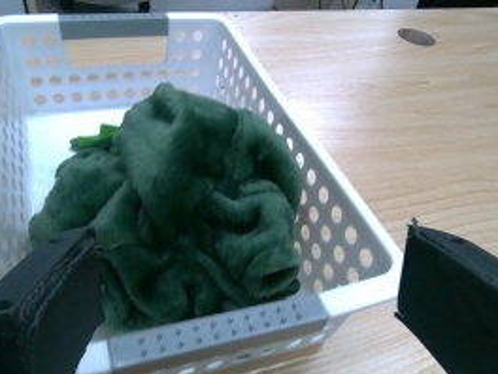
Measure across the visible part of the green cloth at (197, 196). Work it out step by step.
Physical size ≈ 14.5 cm
Edge pixels: (31, 230), (299, 176)
Size in the image = sqrt((299 - 31)^2 + (230 - 176)^2) = 273 px
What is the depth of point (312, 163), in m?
0.22
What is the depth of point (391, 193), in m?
0.32
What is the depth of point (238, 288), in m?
0.21
